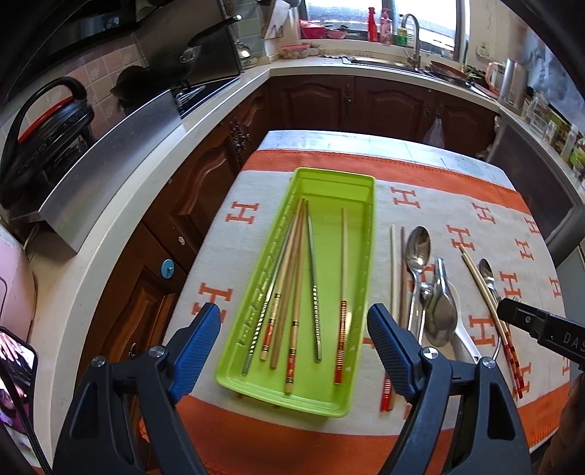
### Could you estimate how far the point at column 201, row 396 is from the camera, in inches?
approx. 7.6 inches

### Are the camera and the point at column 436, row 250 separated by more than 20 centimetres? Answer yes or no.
yes

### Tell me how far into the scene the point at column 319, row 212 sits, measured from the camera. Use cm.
approx. 32.4 centimetres

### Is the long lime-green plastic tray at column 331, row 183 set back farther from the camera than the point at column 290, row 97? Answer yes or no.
no

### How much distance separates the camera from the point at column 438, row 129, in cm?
approx. 74.0 centimetres

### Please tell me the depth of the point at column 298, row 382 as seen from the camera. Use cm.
approx. 19.7 centimetres

